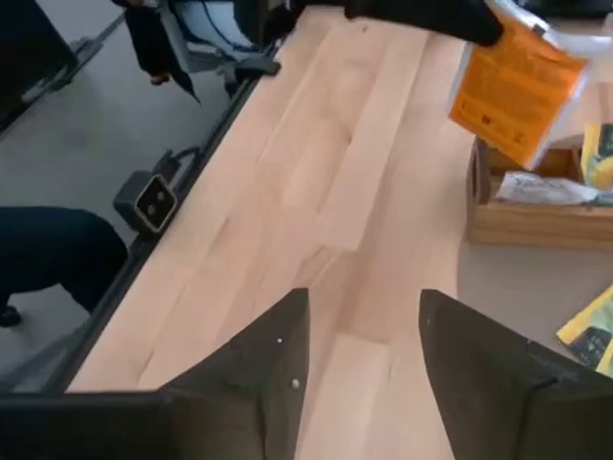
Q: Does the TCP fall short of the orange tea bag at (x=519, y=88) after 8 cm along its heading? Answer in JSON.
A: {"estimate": true}
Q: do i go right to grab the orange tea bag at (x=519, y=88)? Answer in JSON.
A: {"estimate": true}
